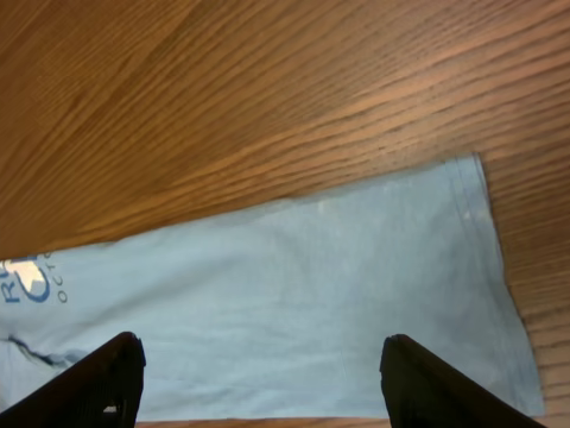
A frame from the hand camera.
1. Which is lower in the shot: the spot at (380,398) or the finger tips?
the spot at (380,398)
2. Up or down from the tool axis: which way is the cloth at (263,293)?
down
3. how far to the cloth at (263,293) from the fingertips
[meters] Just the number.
0.215
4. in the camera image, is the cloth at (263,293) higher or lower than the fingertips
higher
